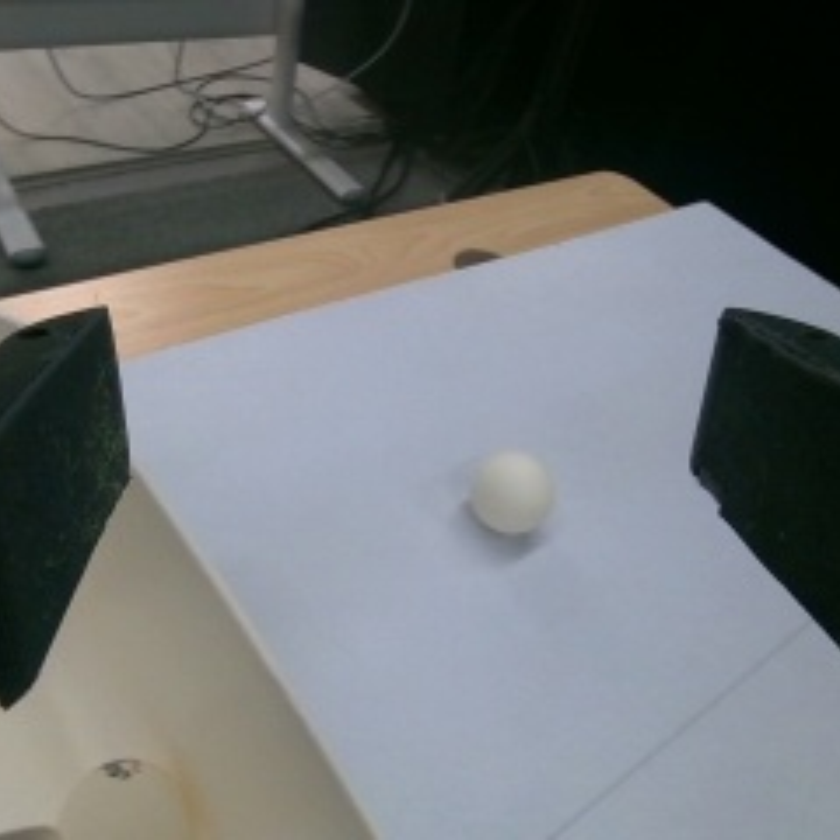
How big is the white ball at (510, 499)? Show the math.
Real span: about 3.8 cm
Edges: (495, 530), (531, 458)
Apparent span = sqrt((531 - 495)^2 + (530 - 458)^2) = 80 px
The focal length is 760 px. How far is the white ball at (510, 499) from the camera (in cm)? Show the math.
Distance from the camera = focal length * real span / apparent span = 760 * 3.8 / 80 = 36.1 cm
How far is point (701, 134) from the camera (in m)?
1.387
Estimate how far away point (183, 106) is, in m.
2.151
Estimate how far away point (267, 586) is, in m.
0.328
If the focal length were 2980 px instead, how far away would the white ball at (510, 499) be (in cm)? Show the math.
Distance from the camera = focal length * real span / apparent span = 2980 * 3.8 / 80 = 141.6 cm
